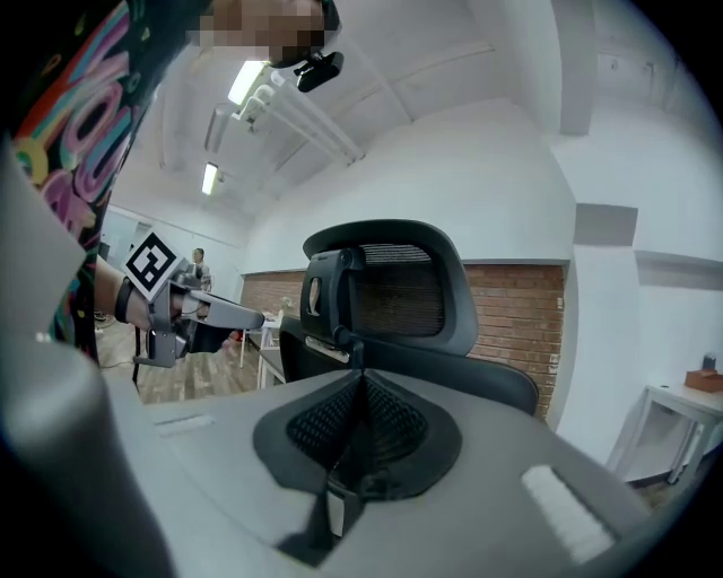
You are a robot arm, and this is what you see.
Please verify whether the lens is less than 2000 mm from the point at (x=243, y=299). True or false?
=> false
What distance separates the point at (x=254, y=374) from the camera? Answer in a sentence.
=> In this image, the depth of the point at (x=254, y=374) is roughly 172.4 cm.
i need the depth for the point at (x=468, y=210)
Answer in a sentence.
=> Along the camera's viewing axis, the point at (x=468, y=210) is 95.5 cm out.
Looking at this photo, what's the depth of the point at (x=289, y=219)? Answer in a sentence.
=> Looking through the camera, the point at (x=289, y=219) is about 248.1 cm away.
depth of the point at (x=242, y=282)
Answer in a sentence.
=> The estimated depth of the point at (x=242, y=282) from the camera is 369.3 cm.
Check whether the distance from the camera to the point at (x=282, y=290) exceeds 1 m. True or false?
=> true
